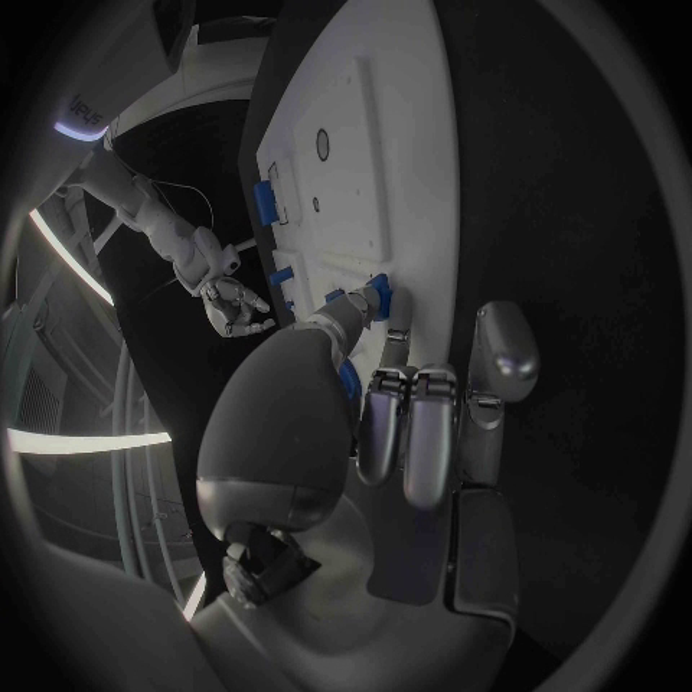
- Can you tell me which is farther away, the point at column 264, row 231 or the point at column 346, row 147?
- I think the point at column 264, row 231.
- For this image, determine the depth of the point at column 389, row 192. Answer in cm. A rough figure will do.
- The depth is 11 cm.
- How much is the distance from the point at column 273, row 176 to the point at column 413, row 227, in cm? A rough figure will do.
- Roughly 22 cm in a straight line.
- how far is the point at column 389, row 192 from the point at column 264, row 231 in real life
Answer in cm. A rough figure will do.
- Roughly 46 cm in a straight line.
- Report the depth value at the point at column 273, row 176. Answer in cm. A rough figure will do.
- Roughly 21 cm.
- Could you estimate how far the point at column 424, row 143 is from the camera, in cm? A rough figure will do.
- It's 8 cm away.
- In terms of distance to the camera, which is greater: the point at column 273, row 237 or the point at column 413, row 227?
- The point at column 273, row 237 is deeper.
